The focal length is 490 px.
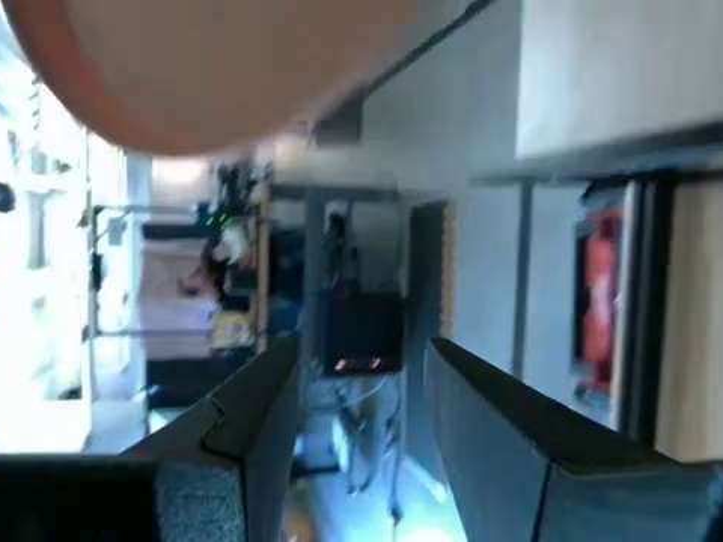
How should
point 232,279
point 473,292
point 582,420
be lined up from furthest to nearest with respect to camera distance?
point 232,279, point 473,292, point 582,420

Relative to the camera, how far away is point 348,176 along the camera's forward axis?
13.346 ft

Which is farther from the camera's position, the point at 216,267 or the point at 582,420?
the point at 216,267

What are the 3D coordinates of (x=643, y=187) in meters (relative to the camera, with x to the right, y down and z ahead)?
(0.216, -0.064, 0.390)

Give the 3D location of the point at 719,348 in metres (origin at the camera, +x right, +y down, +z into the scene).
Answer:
(0.247, 0.054, 0.354)

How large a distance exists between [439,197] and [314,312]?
1.072m

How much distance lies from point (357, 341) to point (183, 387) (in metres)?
1.996

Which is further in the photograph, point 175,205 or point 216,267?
point 175,205

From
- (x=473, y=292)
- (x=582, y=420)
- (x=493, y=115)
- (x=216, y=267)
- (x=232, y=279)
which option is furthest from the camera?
(x=216, y=267)

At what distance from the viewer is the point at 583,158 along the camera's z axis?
0.227 meters

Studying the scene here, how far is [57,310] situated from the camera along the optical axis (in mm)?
4051

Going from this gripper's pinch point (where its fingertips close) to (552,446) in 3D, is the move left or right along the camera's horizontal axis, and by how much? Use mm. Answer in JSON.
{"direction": "right", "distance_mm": 23}

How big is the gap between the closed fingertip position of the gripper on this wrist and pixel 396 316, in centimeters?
296.3

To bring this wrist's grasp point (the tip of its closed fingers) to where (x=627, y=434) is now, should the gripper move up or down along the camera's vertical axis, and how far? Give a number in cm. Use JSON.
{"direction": "down", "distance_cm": 11.1}

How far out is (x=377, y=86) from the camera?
11.418ft

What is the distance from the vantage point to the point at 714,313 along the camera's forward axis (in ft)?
1.173

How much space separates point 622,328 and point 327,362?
2652 millimetres

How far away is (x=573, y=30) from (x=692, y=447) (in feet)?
1.001

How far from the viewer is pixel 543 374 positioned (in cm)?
183.6

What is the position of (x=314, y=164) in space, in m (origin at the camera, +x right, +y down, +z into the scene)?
(-0.463, -1.014, 4.654)

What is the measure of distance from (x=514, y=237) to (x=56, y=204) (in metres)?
3.923

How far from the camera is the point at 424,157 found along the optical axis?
2.763 m

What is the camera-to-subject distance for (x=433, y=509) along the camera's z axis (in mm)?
2656

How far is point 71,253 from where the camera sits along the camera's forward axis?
409.7 cm

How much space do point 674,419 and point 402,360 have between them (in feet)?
8.820

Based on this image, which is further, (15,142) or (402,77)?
(15,142)

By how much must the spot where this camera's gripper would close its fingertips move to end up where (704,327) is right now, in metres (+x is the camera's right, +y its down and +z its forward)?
(0.242, 0.020, 0.254)
